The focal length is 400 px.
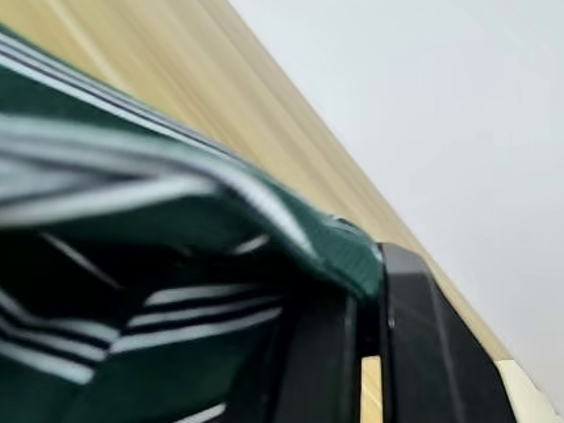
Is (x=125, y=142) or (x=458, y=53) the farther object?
(x=458, y=53)

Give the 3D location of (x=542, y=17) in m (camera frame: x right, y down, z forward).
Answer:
(0.309, -0.231, 0.447)

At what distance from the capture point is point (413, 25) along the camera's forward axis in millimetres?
489

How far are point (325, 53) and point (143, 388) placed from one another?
0.510 meters

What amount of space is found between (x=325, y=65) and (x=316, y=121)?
7.4cm

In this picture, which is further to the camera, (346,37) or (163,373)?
(346,37)

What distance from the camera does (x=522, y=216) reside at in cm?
50.6

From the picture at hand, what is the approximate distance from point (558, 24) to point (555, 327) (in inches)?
16.12

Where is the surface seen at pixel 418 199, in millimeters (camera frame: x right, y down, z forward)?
(191, -18, 540)

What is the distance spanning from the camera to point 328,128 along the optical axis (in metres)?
0.553

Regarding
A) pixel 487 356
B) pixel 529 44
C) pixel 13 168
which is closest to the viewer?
pixel 487 356

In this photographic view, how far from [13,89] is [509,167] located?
1.745 feet

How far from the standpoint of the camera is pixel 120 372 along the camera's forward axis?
0.300ft

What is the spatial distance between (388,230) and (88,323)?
455mm

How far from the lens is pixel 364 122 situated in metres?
0.535

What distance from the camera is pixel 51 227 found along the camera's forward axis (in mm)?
82

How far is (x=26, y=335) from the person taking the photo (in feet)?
0.348

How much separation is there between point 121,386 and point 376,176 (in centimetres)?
49.0

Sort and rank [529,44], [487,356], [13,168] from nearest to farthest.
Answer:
[487,356] < [13,168] < [529,44]

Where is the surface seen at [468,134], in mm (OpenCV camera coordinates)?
(244, -101, 501)

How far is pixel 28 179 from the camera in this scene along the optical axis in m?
0.080

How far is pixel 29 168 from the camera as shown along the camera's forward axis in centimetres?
8.1

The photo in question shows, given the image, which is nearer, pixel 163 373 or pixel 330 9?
pixel 163 373
